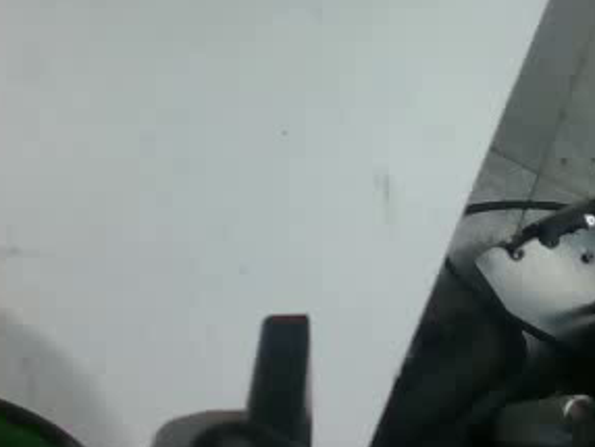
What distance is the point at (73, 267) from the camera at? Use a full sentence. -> The point at (73, 267) is at a depth of 453 millimetres.
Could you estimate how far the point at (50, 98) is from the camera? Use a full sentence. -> Seen from the camera, the point at (50, 98) lies at a depth of 459 millimetres.
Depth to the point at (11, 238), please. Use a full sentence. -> The depth of the point at (11, 238) is 450 millimetres.
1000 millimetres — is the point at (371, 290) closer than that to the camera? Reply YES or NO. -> YES
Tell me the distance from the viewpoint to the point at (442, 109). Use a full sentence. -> From the viewpoint of this photo, the point at (442, 109) is 488 millimetres away.
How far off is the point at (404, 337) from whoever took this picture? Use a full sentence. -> The point at (404, 337) is at a depth of 471 millimetres.
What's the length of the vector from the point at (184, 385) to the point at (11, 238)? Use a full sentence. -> As the crow flies, the point at (184, 385) to the point at (11, 238) is 80 millimetres.
